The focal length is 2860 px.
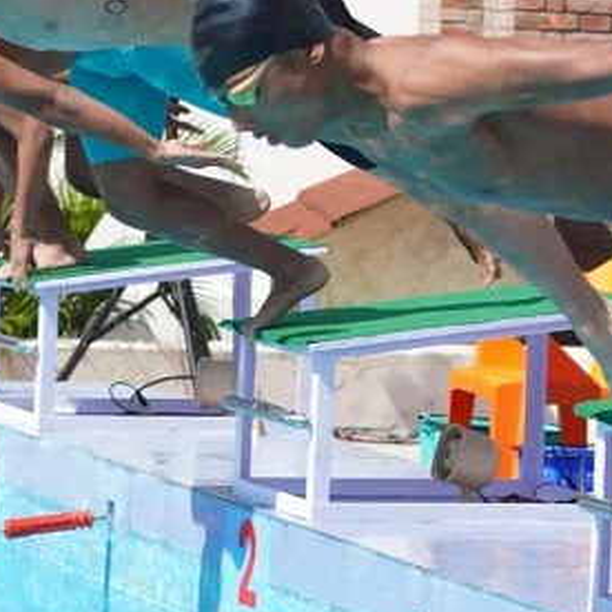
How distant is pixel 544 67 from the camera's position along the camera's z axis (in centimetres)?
560

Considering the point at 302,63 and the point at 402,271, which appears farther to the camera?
the point at 402,271

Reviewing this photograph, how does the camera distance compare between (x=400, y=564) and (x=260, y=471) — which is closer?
(x=400, y=564)

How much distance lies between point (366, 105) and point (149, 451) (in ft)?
14.1

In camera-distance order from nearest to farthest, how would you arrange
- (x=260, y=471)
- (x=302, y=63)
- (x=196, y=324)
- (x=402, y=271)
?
(x=302, y=63), (x=260, y=471), (x=196, y=324), (x=402, y=271)

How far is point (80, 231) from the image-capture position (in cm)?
1441

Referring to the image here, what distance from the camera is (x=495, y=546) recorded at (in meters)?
7.88

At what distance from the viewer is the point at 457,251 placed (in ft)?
45.9

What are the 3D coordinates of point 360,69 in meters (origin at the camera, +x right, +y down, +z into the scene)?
(0.11, -0.47, 5.71)

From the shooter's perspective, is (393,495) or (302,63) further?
(393,495)

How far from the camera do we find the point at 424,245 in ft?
45.8

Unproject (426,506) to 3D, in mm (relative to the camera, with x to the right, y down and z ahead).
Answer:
(352, 585, 8346)

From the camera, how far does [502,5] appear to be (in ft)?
48.6

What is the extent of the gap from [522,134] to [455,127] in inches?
7.0

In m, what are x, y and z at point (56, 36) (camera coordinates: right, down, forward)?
(-0.66, -0.71, 7.54)

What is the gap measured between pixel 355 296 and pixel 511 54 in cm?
833

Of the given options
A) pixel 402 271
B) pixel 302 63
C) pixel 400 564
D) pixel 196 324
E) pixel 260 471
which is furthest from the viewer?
pixel 402 271

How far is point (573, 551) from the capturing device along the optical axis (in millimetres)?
7842

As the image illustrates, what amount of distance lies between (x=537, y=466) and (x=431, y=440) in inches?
67.9

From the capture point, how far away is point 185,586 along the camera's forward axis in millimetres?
8882

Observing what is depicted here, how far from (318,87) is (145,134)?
3055 millimetres

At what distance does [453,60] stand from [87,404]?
544 centimetres

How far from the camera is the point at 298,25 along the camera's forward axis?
5552 millimetres
